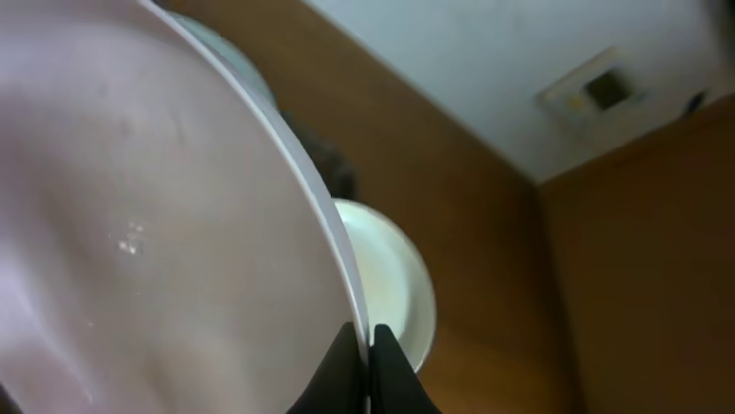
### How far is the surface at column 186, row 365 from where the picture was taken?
About 0.141 meters

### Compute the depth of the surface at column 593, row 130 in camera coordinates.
About 0.737 meters

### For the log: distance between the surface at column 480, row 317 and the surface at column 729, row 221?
About 0.439 meters

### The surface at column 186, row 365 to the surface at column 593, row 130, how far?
About 0.820 meters

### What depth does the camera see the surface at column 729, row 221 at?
About 0.582 meters

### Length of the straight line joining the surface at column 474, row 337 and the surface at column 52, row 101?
About 0.492 meters

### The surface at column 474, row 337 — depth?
About 0.491 meters

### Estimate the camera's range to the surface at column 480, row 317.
About 0.517 meters

